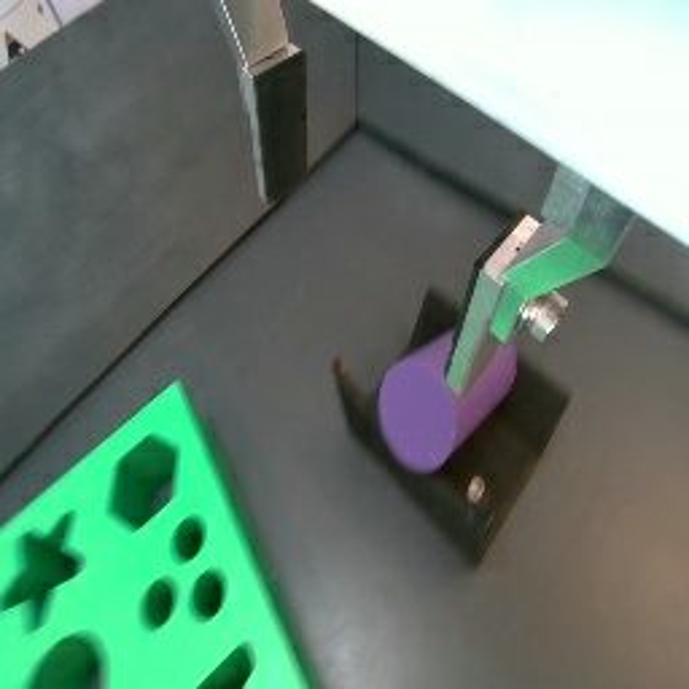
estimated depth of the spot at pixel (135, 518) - 31.6 centimetres.
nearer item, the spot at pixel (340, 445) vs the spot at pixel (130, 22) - The spot at pixel (340, 445).
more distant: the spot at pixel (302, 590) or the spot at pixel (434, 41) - The spot at pixel (302, 590).
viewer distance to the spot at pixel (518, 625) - 26.1 centimetres.
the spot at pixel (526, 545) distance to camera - 28.0 centimetres.
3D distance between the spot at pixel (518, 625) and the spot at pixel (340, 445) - 15.1 centimetres.
